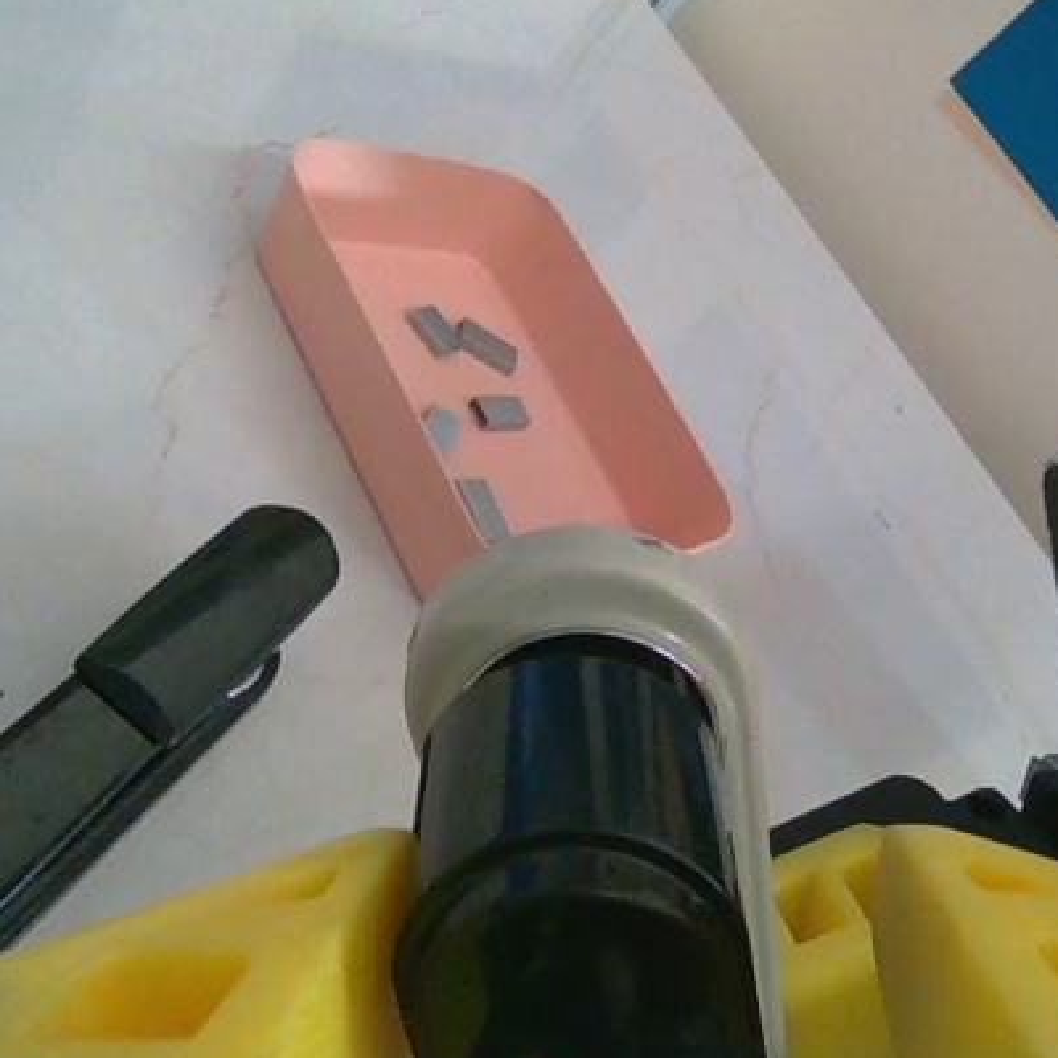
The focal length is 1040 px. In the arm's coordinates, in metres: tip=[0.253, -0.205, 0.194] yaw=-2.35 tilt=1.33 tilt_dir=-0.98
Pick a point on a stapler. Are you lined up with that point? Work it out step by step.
Stapler: pixel (580, 789)
Where the gripper would land if lowered straight down: (651, 880)
Offset right in the picture ≈ -0.016 m
Offset up in the picture ≈ -0.003 m
Picture right, in the arm's axes = (cos(yaw), sin(yaw)) = (cos(-2.35), sin(-2.35)) = (-0.703, -0.711)
Picture up, in the arm's axes = (-sin(yaw), cos(yaw)) = (0.711, -0.703)
Move = offset right · picture right + offset up · picture up = -0.016 · (-0.703, -0.711) + (-0.003) · (0.711, -0.703) = (0.009, 0.013) m
Target = tip + move = (0.253, -0.205) + (0.009, 0.013) = (0.262, -0.192) m
Distance to move = √(0.009² + 0.013²) = 0.016 m
Lined up (within 0.02 m)? 0.016 < 0.02, so yes
